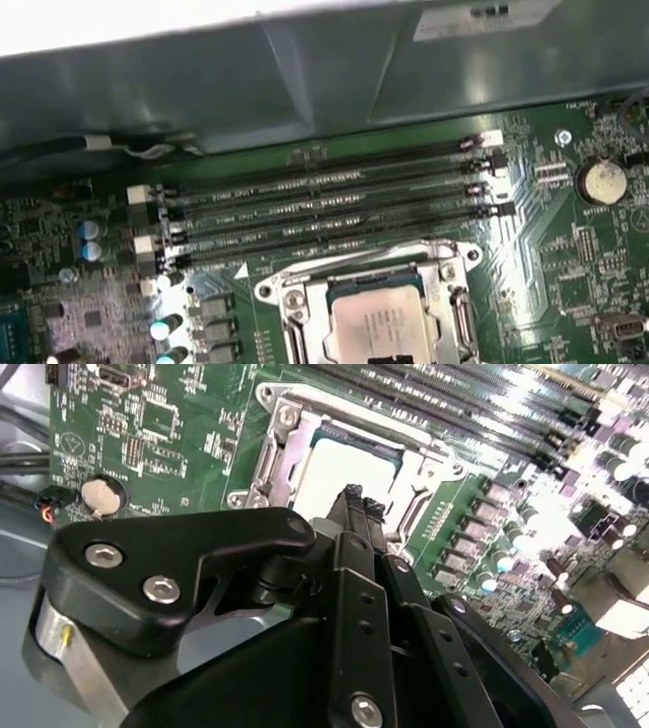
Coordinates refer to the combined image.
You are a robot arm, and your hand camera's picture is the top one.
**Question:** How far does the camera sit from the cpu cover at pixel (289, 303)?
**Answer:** approximately 19.5 centimetres

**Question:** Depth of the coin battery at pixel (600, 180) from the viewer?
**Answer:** approximately 20.8 centimetres

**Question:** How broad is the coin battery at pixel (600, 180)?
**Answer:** approximately 2.4 centimetres

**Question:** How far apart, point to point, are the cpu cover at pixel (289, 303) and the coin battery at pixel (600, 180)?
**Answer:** approximately 15.0 centimetres

